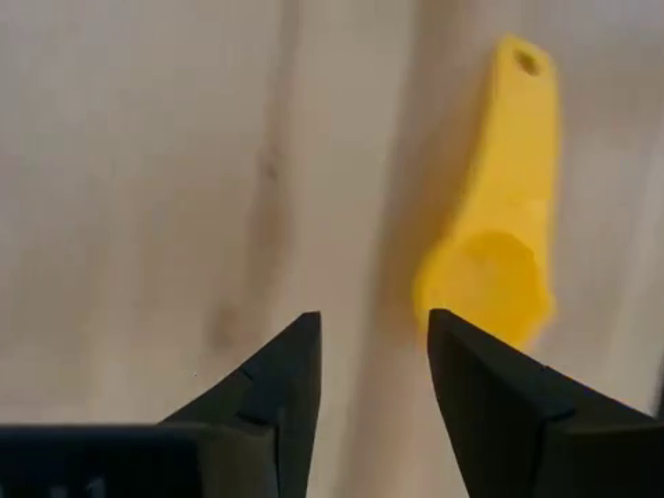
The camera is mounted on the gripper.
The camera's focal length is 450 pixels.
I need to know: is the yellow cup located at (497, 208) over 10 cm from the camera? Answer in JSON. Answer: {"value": true}
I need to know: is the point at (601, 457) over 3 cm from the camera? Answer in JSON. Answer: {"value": true}
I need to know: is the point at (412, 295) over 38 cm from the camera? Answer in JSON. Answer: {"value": false}
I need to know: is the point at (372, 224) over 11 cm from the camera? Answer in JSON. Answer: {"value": true}
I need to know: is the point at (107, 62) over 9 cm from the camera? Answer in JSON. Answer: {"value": true}
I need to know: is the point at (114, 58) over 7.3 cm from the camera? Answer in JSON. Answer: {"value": true}
